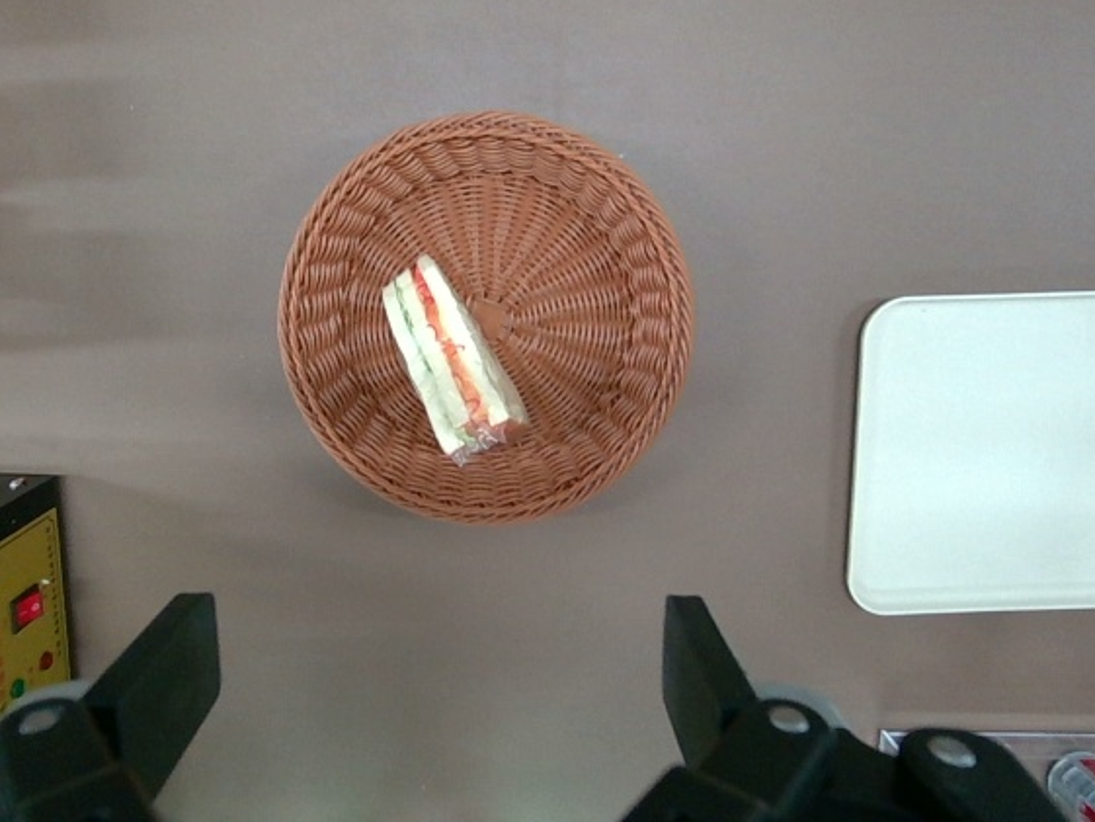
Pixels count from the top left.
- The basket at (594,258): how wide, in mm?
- 291 mm
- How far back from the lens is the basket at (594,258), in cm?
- 56.8 cm
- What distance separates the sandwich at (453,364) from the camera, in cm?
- 49.8 cm
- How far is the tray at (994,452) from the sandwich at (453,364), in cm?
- 44.9 cm
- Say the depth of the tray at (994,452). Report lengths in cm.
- 60.8 cm
